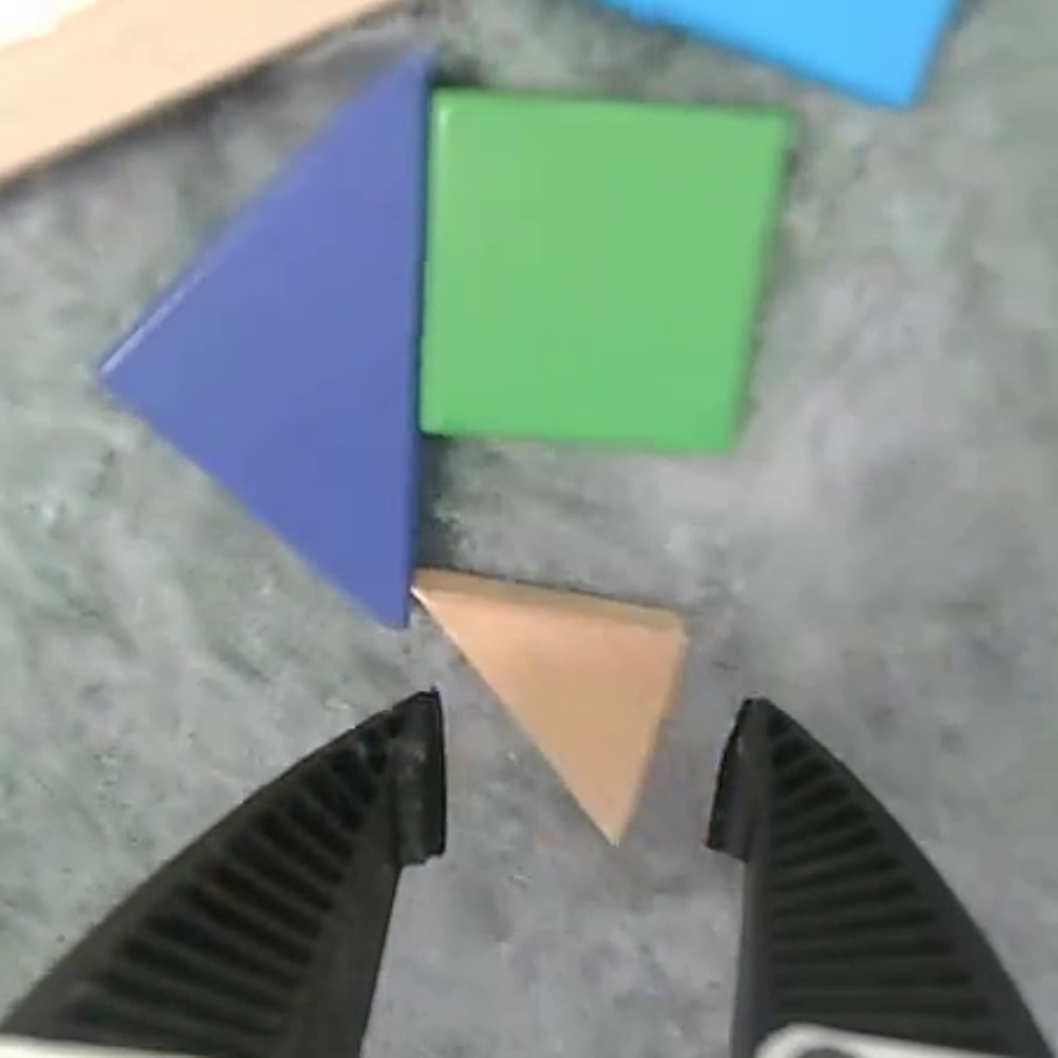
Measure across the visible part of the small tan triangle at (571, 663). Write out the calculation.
Actual size ≈ 2.2 cm
Edges: (509, 713), (643, 608)
Size in the image = √((643 − 509)² + (713 − 608)²) = 170 px
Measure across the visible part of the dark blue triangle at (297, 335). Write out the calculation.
Actual size ≈ 3.0 cm
Edges: (133, 330), (420, 339)
Size in the image = √((420 − 133)² + (339 − 330)²) = 287 px
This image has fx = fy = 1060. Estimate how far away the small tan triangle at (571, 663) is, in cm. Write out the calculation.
Depth = focal length × actual size ÷ size in the image = 1060 × 2.2 ÷ 170 = 13.7 cm
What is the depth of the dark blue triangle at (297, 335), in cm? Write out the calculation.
Depth = focal length × actual size ÷ size in the image = 1060 × 3.0 ÷ 287 = 11.1 cm
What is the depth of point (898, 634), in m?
0.137
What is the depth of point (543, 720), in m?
0.135
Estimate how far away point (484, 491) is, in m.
0.129
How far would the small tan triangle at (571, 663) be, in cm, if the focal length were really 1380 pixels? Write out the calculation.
Depth = focal length × actual size ÷ size in the image = 1380 × 2.2 ÷ 170 = 17.9 cm
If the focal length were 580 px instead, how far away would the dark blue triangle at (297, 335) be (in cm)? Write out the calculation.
Depth = focal length × actual size ÷ size in the image = 580 × 3.0 ÷ 287 = 6.1 cm
